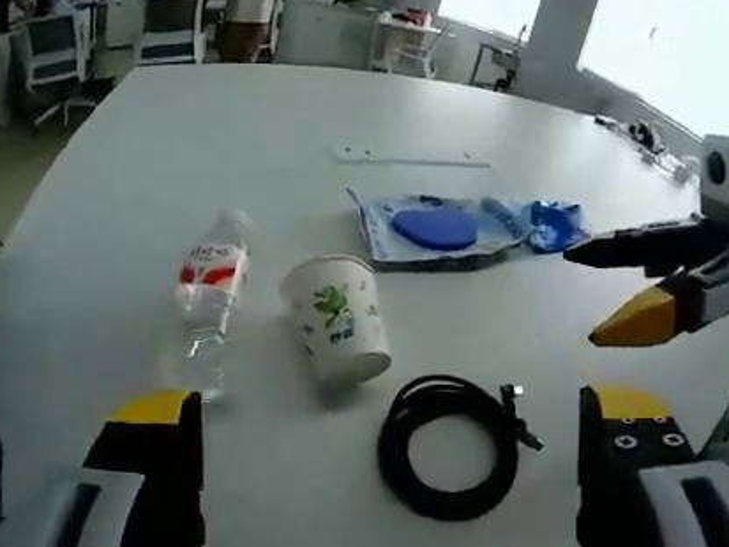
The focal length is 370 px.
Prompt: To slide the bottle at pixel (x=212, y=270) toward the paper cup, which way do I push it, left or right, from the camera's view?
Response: right

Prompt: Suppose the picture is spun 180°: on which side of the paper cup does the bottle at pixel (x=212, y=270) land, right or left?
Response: right

